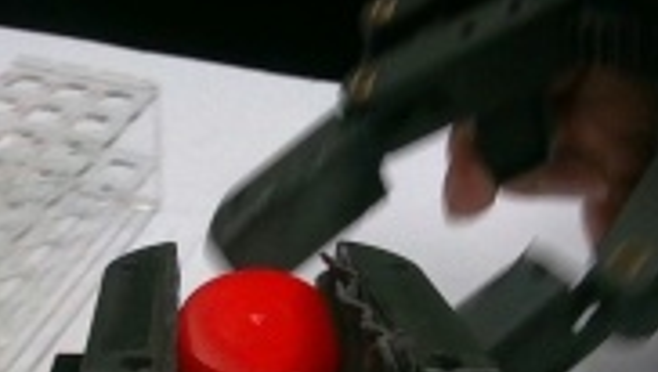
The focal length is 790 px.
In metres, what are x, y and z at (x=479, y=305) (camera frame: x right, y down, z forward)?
(0.024, 0.020, 0.134)

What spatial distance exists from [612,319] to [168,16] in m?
1.009

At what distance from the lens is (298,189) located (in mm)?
163

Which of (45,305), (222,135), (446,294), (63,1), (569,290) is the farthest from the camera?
(63,1)

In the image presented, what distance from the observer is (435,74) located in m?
0.174

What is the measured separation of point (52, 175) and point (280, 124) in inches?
8.04

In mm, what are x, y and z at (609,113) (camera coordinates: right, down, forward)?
(63, -16, 201)

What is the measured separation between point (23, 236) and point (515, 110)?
0.174 meters

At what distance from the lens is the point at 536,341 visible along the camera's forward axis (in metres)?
0.135

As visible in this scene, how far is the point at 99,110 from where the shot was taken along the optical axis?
0.350 metres

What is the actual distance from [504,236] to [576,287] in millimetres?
287

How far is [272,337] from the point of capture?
0.280 ft

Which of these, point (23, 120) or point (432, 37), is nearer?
point (432, 37)

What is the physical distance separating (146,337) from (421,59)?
0.378ft

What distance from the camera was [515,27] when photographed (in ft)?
0.573

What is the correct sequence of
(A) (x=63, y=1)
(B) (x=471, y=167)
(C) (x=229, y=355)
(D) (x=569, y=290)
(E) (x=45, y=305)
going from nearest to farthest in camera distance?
(C) (x=229, y=355) → (D) (x=569, y=290) → (B) (x=471, y=167) → (E) (x=45, y=305) → (A) (x=63, y=1)

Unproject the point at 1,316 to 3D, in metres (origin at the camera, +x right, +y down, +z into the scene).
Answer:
(-0.138, 0.054, 0.311)

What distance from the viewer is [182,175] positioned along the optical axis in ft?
1.439

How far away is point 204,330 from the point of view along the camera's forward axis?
3.32 inches

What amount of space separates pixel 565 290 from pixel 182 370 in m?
0.073

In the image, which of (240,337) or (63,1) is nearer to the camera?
(240,337)

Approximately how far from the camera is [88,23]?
3.873 ft

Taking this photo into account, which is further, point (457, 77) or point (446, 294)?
point (446, 294)
